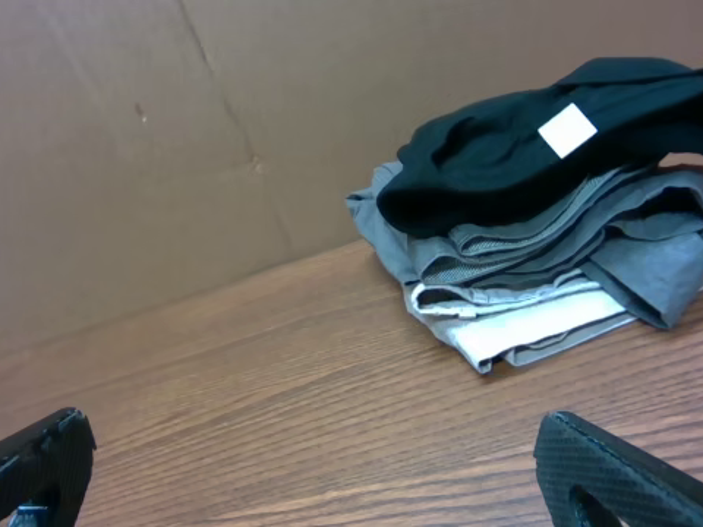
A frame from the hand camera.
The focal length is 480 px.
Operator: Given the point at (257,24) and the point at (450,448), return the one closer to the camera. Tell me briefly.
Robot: Looks like the point at (450,448).
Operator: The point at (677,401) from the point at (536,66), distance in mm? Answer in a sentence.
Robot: My estimate is 415 mm.
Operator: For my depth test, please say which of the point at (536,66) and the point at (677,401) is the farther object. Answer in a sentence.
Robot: The point at (536,66) is further away.
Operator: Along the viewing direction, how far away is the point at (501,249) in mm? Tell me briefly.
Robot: Estimated at 354 mm.
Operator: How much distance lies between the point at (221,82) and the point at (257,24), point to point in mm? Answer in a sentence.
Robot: It's about 76 mm.
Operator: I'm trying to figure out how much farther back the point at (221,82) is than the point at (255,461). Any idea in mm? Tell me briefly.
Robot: Around 193 mm deeper.
